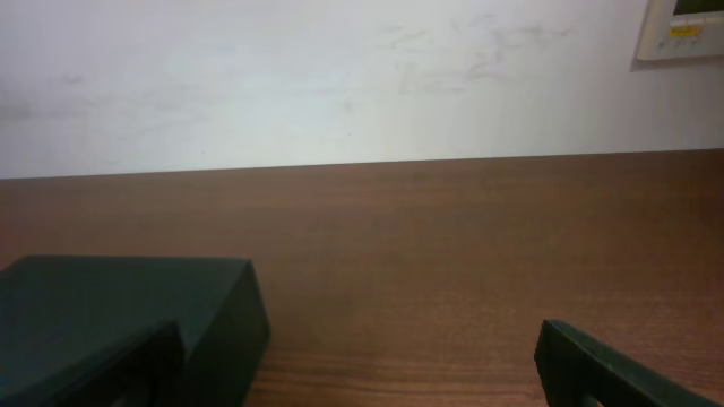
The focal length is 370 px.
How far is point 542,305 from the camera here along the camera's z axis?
34.1 centimetres

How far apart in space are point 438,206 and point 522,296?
17.9 centimetres

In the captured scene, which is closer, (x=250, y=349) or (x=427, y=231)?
(x=250, y=349)

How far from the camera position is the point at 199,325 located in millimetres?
232

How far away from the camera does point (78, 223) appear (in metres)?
0.539

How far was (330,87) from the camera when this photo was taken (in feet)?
1.930

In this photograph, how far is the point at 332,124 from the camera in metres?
0.620

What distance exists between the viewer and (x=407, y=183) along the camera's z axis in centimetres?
56.5

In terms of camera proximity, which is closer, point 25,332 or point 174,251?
point 25,332

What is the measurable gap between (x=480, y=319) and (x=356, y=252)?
15.6 cm

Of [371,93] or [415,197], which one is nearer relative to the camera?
[415,197]

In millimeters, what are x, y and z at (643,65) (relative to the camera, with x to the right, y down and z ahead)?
(415, -200, 530)

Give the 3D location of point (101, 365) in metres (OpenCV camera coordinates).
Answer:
(-0.048, 0.030, 0.067)

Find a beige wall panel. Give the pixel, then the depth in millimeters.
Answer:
(684, 29), 485 millimeters

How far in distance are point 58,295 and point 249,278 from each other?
13.6 centimetres

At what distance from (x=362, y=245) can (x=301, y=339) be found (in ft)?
0.466

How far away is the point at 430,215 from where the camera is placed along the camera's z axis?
1.588ft

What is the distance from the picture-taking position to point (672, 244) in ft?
1.304
